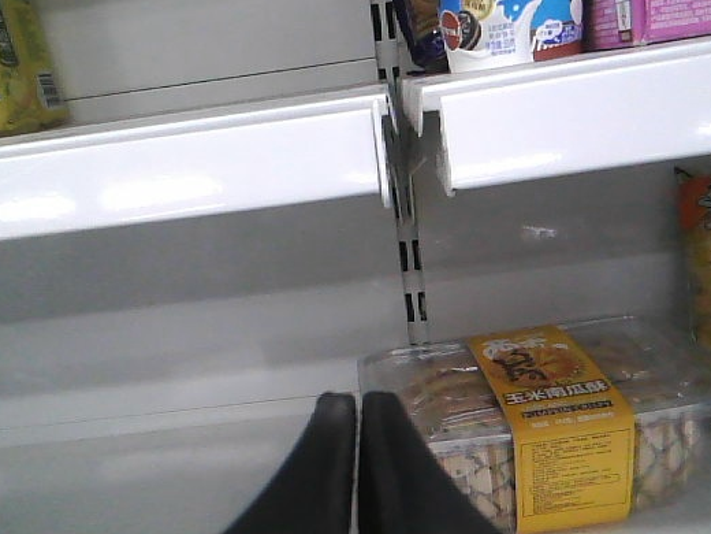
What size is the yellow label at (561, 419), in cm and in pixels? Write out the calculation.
Real span: about 15.9 cm
Edge pixels: (538, 327), (589, 525)
Span in the image = sqrt((589 - 538)^2 + (525 - 327)^2) = 204 px
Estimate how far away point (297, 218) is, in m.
0.609
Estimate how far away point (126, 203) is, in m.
0.268
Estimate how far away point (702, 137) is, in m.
0.222
